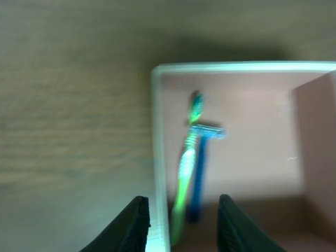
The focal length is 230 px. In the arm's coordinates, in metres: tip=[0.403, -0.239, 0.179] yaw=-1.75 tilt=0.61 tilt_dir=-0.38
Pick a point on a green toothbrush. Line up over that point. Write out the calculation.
Green toothbrush: at (184, 168)
Spot straight below the gripper: (155, 175)
Error right in the picture ~ 0.033 m
Error up in the picture ~ 0.009 m
Picture right, in the arm's axes = (cos(yaw), sin(yaw)) = (cos(-1.75), sin(-1.75)) = (-0.178, -0.984)
Picture up, in the arm's axes = (-sin(yaw), cos(yaw)) = (0.984, -0.178)
Move = error right * picture right + error up * picture up = 0.033 * (-0.178, -0.984) + 0.009 * (0.984, -0.178) = (0.003, -0.034) m
New position = tip + move = (0.403, -0.239) + (0.003, -0.034) = (0.406, -0.273) m
Distance to move = sqrt(0.003**2 + (-0.034)**2) = 0.034 m
Lined up before moving (within 0.02 m)? 0.034 >= 0.02, so no
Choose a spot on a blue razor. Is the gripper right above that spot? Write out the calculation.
Blue razor: at (196, 185)
Spot straight below the gripper: (155, 175)
Error right in the picture ~ 0.049 m
Error up in the picture ~ -0.012 m
Picture right, in the arm's axes = (cos(yaw), sin(yaw)) = (cos(-1.75), sin(-1.75)) = (-0.178, -0.984)
Picture up, in the arm's axes = (-sin(yaw), cos(yaw)) = (0.984, -0.178)
Move = error right * picture right + error up * picture up = 0.049 * (-0.178, -0.984) + (-0.012) * (0.984, -0.178) = (-0.021, -0.046) m
New position = tip + move = (0.403, -0.239) + (-0.021, -0.046) = (0.382, -0.285) m
Distance to move = sqrt((-0.021)**2 + (-0.046)**2) = 0.051 m
Lined up (within 0.02 m)? 0.051 >= 0.02, so no
